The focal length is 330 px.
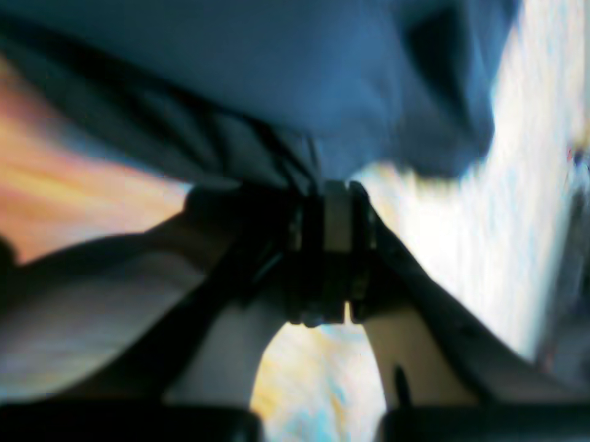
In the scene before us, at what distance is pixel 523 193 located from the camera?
45.1 cm

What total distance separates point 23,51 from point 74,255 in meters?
0.047

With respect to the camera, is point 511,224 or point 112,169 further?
point 511,224

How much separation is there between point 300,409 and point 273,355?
4.4 centimetres

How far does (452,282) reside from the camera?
30.1cm

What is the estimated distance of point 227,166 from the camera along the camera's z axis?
0.112m

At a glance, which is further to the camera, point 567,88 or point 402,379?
point 567,88

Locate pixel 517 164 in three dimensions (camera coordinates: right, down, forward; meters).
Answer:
(0.278, -0.071, 0.393)

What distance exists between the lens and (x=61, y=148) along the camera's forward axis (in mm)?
87

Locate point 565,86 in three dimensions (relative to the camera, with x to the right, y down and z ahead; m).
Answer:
(0.455, -0.227, 0.518)

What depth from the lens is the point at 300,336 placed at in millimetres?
156

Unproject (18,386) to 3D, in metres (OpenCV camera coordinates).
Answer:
(-0.065, 0.039, 0.084)

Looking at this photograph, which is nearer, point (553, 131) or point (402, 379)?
point (402, 379)

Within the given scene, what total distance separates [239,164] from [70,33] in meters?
0.052

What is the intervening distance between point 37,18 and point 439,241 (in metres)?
0.260

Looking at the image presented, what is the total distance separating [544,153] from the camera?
50.8 centimetres

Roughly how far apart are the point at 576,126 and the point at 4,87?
938 mm

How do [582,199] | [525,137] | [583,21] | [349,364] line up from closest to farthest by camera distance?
[349,364] → [525,137] → [583,21] → [582,199]

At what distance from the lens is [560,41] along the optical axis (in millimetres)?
435

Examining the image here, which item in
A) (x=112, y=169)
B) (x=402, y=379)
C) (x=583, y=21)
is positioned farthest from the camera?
(x=583, y=21)

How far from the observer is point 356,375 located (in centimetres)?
20.0

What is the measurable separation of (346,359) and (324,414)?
0.102 feet

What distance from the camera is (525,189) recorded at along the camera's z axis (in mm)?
459
